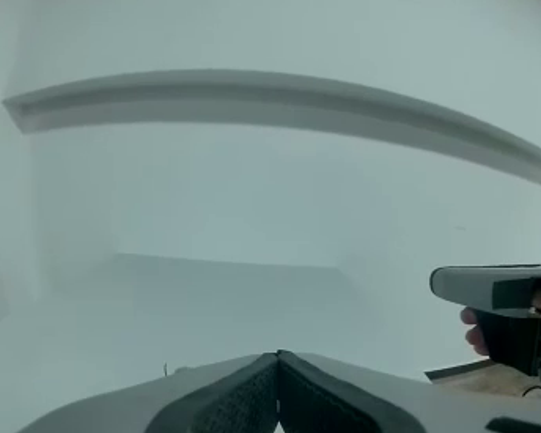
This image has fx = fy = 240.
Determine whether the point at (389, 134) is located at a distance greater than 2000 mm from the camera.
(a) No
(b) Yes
a
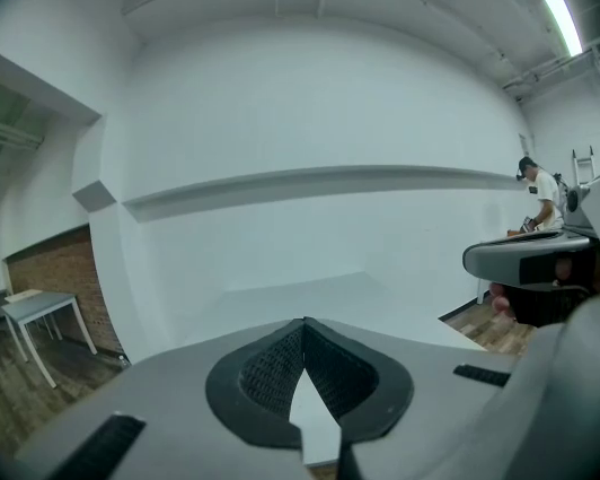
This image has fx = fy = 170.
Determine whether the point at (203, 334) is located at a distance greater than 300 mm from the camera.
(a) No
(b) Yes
b
